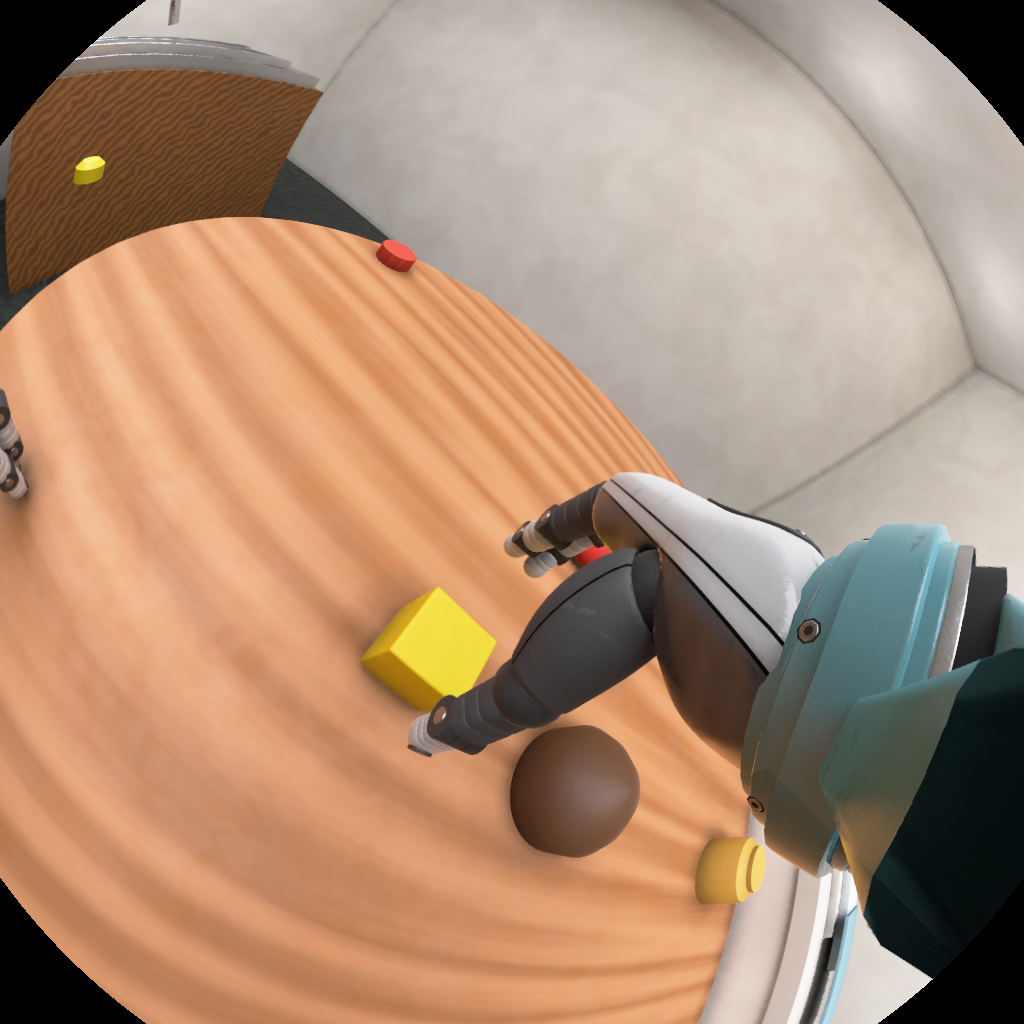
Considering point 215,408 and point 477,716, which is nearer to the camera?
point 477,716

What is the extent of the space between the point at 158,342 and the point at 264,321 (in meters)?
0.101

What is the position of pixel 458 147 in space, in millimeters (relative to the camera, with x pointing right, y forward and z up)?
(-339, 1595, 2309)

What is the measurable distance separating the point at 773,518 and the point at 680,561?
8.839ft

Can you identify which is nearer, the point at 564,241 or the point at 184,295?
the point at 184,295

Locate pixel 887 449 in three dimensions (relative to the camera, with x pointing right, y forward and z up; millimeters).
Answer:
(2391, 1544, 398)

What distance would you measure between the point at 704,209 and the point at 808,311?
832 millimetres

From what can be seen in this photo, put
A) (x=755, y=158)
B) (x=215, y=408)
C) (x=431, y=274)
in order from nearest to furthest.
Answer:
(x=215, y=408)
(x=431, y=274)
(x=755, y=158)

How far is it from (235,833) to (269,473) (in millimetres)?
218

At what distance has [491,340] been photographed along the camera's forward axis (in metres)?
0.508

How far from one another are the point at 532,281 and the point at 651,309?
742mm

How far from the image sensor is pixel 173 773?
0.325ft

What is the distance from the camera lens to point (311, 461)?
24.0 centimetres

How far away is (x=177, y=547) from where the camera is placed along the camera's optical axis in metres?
0.153

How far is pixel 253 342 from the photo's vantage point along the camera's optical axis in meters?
0.241

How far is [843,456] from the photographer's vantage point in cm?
184.8

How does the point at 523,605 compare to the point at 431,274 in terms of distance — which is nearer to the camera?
the point at 523,605

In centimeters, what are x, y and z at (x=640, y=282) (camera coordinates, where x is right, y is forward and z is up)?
(74.2, 182.7, 132.5)

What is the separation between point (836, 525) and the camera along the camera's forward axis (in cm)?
163.0

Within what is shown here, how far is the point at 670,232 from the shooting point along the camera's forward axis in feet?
5.205

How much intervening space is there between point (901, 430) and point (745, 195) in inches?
69.21

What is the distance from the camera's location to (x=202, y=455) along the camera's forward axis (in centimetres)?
18.3

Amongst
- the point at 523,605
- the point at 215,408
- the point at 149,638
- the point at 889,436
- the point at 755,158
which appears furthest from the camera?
the point at 889,436
